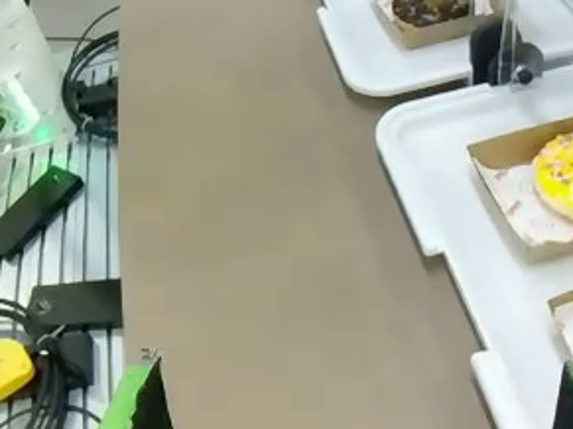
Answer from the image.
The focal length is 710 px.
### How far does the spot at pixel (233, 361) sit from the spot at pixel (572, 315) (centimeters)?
26 centimeters

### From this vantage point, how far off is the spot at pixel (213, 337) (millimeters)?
570 millimeters

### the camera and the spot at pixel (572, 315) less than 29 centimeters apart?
no

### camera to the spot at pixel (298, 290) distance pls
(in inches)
23 inches

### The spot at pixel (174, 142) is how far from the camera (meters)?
0.74 meters

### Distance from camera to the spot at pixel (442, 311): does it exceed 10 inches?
yes

